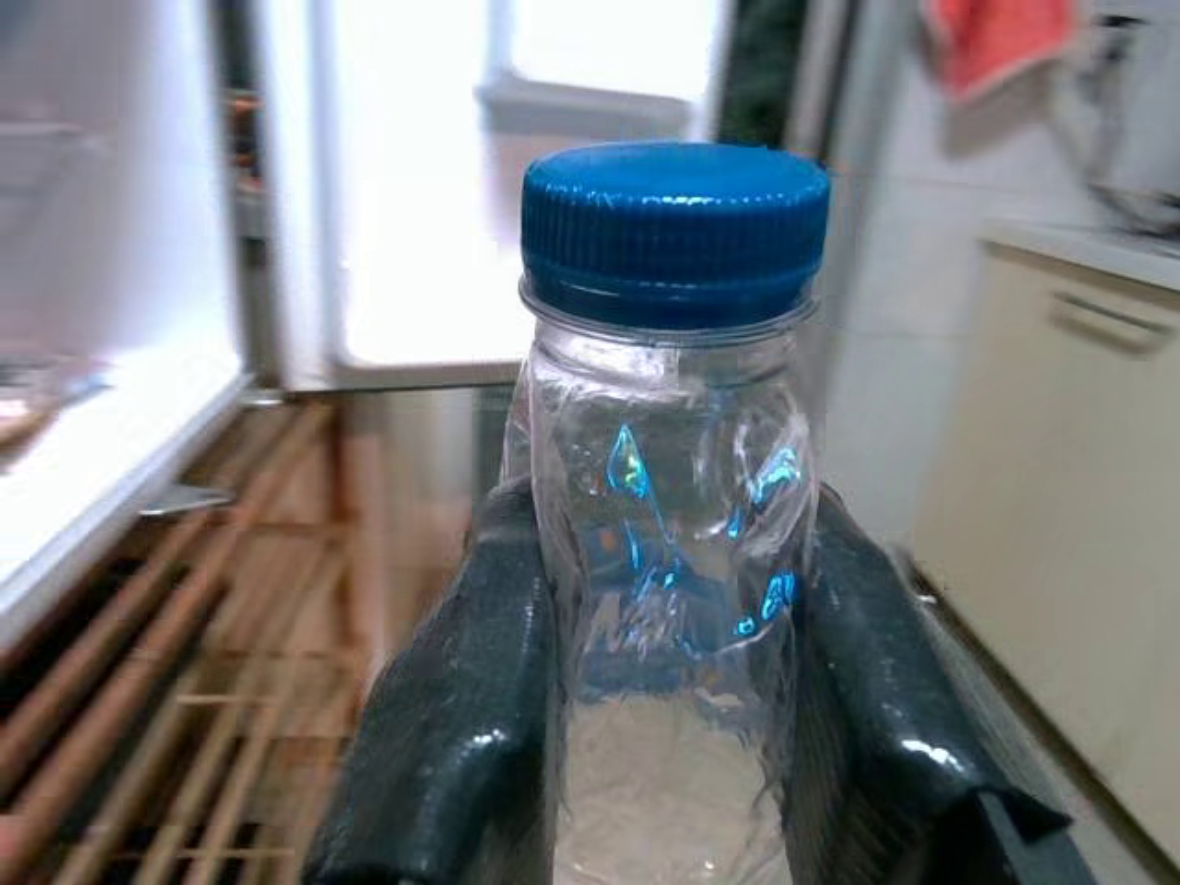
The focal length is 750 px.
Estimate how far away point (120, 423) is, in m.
0.472
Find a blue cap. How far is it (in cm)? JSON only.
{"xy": [675, 211], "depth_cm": 6.2}
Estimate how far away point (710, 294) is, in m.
0.064
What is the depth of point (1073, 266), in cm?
100.8
